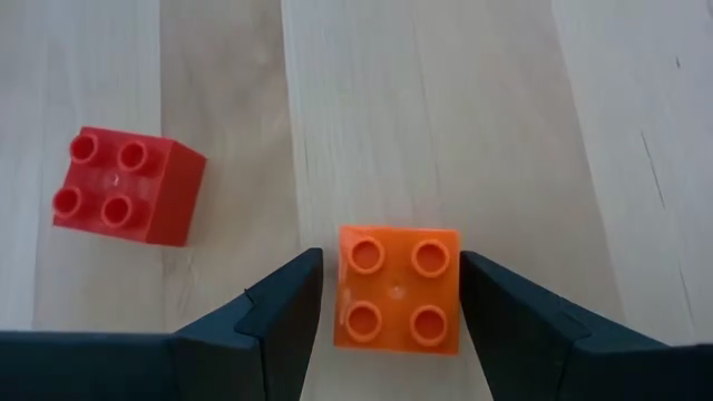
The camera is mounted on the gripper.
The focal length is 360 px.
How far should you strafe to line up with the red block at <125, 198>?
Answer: Close to 3.0 inches to the left.
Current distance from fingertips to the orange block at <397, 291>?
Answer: My estimate: 0.8 inches.
